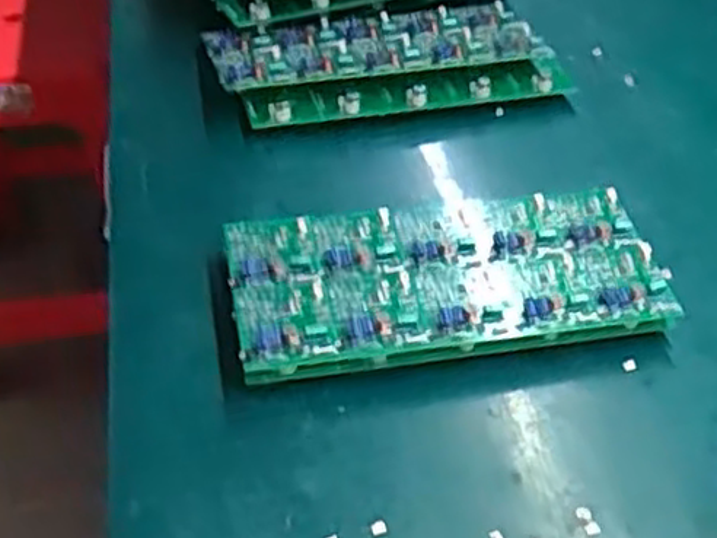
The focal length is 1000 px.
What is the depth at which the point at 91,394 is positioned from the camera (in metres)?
1.445

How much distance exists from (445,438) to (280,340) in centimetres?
9.5

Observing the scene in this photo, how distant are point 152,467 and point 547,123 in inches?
14.52

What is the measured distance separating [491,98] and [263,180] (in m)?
0.170

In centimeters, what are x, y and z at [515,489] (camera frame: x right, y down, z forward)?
(7.3, 10.1, 45.0)

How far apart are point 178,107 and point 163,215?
0.113 m

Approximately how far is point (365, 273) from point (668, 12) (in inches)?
18.72

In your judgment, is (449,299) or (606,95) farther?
(606,95)

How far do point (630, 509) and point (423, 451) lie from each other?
0.325ft

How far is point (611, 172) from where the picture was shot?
25.43 inches

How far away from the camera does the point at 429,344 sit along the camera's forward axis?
495mm

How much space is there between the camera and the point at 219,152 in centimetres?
65.3

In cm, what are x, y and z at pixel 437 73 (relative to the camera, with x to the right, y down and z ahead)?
(5.6, -13.1, 67.4)

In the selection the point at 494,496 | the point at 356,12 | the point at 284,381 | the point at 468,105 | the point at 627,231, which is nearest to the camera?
the point at 494,496

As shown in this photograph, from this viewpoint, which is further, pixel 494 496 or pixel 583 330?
pixel 583 330

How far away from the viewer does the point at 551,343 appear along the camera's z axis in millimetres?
511

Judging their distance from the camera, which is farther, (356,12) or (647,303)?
(356,12)

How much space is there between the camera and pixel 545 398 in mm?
501

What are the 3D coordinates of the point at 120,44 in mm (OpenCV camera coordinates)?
(-184, -176, 807)

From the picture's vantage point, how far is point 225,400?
496mm

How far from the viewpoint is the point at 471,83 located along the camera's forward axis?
0.677 m

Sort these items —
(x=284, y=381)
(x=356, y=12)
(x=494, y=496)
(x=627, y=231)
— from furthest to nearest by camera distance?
1. (x=356, y=12)
2. (x=627, y=231)
3. (x=284, y=381)
4. (x=494, y=496)

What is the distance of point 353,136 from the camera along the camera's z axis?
0.657m
